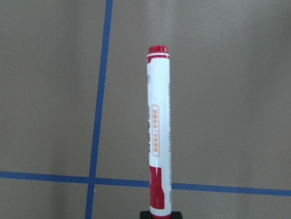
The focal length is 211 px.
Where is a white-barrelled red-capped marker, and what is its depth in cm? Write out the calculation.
Pixel: (157, 141)
Edges: (149, 132), (170, 131)
Apparent size = √((170 − 149)² + (132 − 131)²) = 21 px
Actual size ≈ 1.3 cm
Depth = focal length × actual size ÷ apparent size = 211 × 1.3 ÷ 21 = 13.1 cm
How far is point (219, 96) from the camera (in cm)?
34.1
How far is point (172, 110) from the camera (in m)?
0.334
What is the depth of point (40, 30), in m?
0.312
